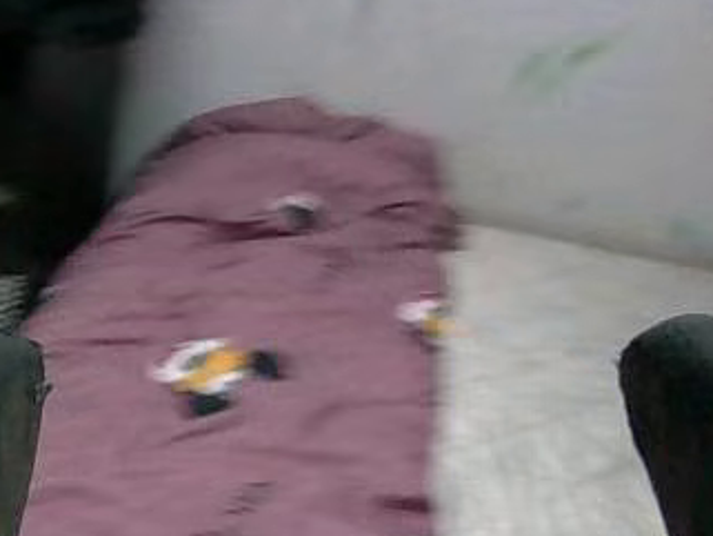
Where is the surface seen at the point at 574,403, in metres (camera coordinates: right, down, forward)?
(0.232, 0.146, 1.003)

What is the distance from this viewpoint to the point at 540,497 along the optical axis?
2.711 feet

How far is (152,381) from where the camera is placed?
0.85m

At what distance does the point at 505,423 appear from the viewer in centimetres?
93.1

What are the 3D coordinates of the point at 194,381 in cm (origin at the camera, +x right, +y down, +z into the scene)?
(-15.5, 10.8, 85.6)

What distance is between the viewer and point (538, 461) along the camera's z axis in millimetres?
877

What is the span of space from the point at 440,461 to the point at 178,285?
36.4 cm

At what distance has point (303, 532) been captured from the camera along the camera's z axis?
2.246ft

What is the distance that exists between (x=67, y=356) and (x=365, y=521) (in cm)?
34.2

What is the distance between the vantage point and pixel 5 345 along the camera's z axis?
87 mm

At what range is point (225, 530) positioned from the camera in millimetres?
671

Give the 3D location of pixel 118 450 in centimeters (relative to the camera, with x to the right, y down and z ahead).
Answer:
(-19.8, 15.2, 74.3)

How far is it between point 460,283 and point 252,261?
0.30 meters

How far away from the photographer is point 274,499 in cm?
71.8

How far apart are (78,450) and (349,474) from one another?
22.6cm

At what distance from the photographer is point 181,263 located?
1071 mm
